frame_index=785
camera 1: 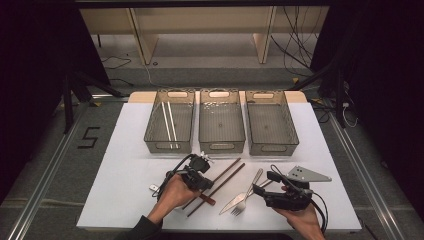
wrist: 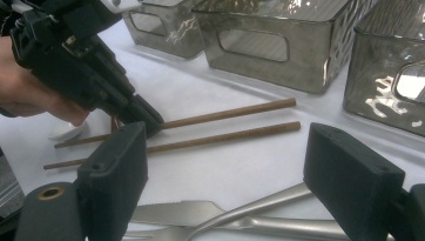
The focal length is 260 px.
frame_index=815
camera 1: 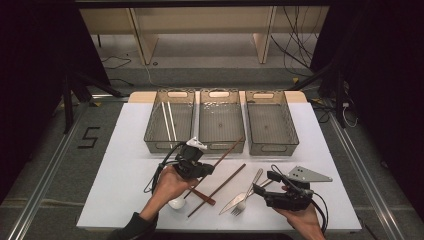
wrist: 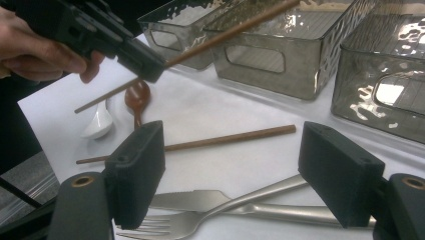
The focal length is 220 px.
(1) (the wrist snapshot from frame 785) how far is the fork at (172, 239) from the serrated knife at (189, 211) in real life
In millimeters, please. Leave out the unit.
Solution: 23
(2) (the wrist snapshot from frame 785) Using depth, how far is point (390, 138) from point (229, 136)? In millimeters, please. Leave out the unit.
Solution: 128
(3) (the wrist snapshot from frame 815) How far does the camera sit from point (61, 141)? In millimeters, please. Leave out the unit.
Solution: 314
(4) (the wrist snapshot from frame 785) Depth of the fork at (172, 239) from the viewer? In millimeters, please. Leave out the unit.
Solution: 178
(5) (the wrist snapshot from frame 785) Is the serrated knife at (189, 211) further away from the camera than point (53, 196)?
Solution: yep
